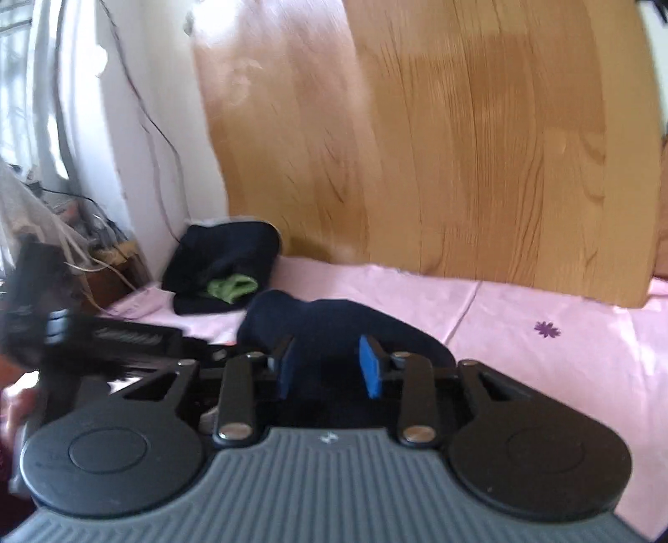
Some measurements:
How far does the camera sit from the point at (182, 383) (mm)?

72

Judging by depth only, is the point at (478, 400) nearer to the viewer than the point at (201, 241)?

yes

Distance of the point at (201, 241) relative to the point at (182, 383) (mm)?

448

